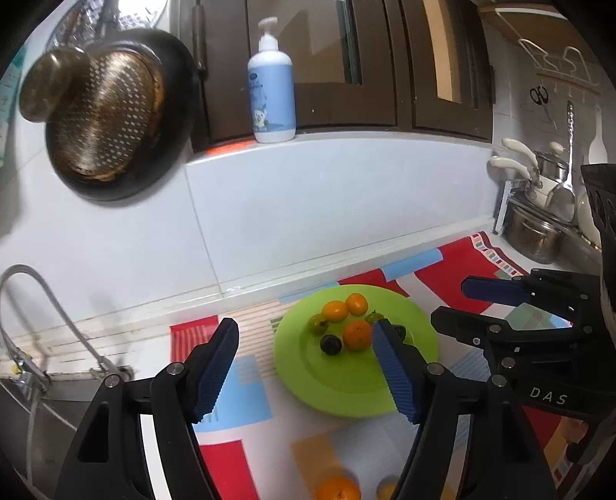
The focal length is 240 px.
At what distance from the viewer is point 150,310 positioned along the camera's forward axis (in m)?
0.32

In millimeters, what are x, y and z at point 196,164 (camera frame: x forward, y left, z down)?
(256, 137, -107)

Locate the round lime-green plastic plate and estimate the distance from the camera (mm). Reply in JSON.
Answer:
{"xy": [319, 389], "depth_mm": 237}

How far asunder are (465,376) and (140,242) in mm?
476

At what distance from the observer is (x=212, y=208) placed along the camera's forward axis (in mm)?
291

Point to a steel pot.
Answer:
(534,234)

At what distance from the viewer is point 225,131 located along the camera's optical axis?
306 mm

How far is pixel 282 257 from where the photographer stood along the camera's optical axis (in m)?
0.36

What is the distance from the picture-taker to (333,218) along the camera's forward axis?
1.192 ft

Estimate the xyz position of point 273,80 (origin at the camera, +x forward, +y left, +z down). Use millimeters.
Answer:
(240, 43, -214)

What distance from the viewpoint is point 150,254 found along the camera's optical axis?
283 mm

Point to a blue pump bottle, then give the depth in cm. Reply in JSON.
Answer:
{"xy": [271, 100], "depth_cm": 25.6}

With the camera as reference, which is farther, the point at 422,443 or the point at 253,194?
the point at 253,194

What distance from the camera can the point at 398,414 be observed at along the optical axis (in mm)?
206

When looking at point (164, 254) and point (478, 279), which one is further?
point (164, 254)

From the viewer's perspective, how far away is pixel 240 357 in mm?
295

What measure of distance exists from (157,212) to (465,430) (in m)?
0.47

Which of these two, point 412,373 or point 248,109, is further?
point 248,109

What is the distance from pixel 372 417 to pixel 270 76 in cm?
42.2

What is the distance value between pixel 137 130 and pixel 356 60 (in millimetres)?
364
